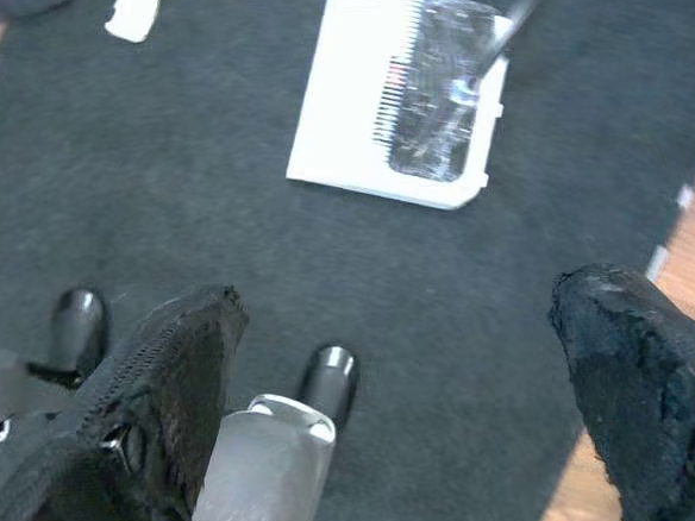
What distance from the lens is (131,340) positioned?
7.1 cm

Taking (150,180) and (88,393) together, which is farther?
(150,180)

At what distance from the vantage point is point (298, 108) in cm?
67.4

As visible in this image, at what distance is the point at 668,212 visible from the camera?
1.968 ft

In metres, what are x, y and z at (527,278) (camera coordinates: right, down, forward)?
(0.228, 0.023, 0.618)

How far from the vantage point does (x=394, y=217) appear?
25.48 inches

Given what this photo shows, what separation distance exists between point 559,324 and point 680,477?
0.121 feet

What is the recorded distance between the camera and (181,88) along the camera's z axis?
0.711m

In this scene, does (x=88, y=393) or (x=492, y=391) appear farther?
(x=492, y=391)

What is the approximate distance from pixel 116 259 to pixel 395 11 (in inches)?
20.00

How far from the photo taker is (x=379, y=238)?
0.649 metres

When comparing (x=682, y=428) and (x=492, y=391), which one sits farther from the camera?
(x=492, y=391)

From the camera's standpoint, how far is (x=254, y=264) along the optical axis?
683 millimetres

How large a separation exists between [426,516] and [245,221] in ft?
1.502

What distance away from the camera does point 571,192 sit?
1.993 feet

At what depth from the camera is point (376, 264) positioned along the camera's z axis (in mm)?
653

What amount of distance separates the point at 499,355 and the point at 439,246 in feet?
0.512

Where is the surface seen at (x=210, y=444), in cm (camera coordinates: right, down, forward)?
(-2.3, 3.1, 8.1)

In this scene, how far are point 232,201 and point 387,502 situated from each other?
0.455m

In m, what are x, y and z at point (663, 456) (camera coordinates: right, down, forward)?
(0.043, 0.027, 0.067)

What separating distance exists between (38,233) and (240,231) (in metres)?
0.291
